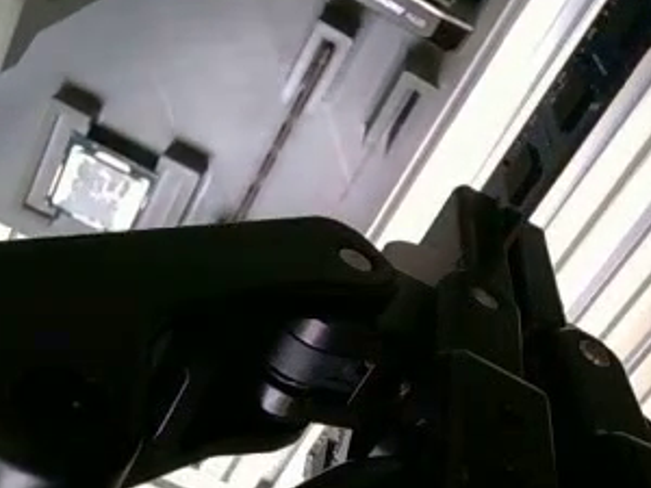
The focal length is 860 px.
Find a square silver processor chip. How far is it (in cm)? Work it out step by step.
Location: (100, 187)
Opposite edges: (60, 169), (141, 210)
Size in pixels = √((141 − 60)² + (210 − 169)²) = 91 px
Actual size ≈ 3.6 cm
Distance = focal length × actual size / size in pixels = 860 × 3.6 / 91 = 34.0 cm
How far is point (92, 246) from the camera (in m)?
0.088
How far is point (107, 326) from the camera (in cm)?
7.9
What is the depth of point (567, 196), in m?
0.371
